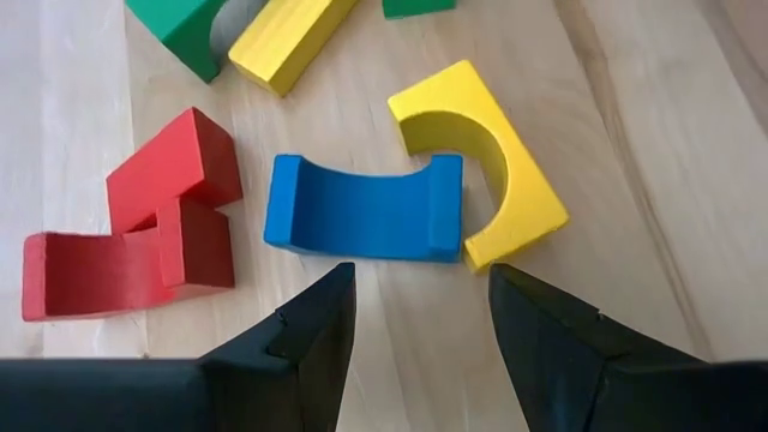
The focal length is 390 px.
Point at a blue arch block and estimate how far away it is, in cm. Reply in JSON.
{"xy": [340, 214], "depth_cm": 13.4}
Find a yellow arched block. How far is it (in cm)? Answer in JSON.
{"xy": [449, 115], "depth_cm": 12.3}
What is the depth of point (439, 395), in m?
0.129
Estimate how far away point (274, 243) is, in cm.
12.1
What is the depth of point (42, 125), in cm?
17.9
